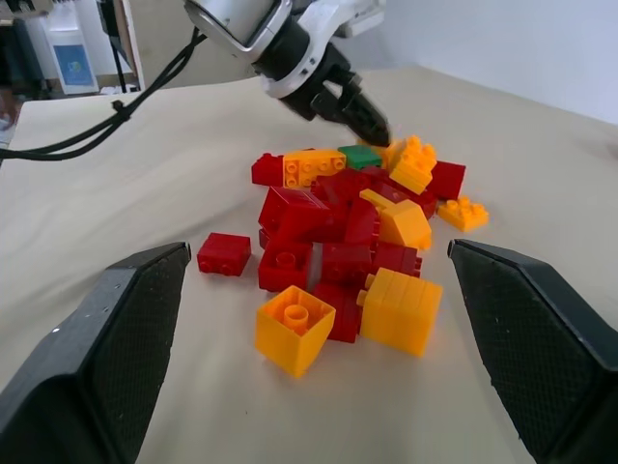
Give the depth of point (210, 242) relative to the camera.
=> 27 centimetres.
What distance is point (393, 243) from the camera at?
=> 27 centimetres.
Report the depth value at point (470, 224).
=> 32 centimetres.
